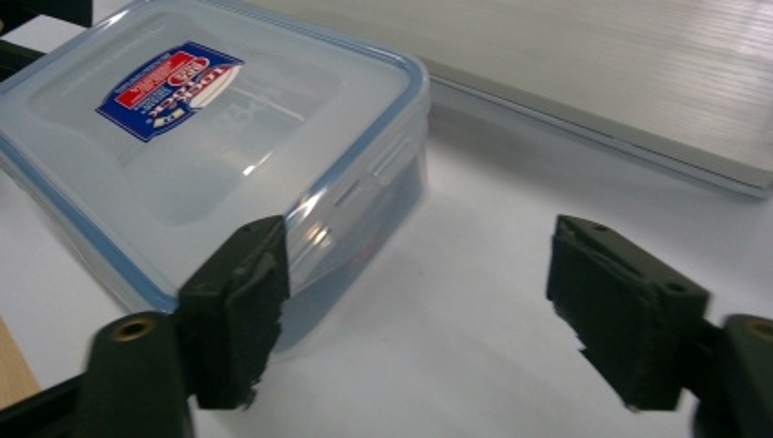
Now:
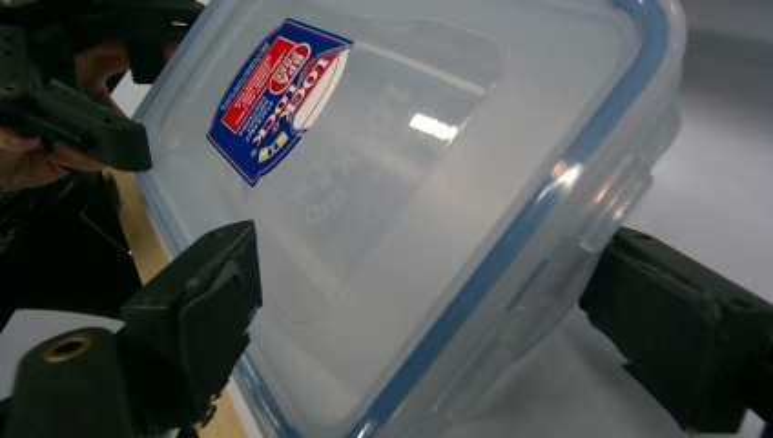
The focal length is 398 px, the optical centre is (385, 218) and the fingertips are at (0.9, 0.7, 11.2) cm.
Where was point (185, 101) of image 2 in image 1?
[68, 84]
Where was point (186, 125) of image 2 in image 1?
[69, 101]
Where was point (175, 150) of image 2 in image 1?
[48, 117]
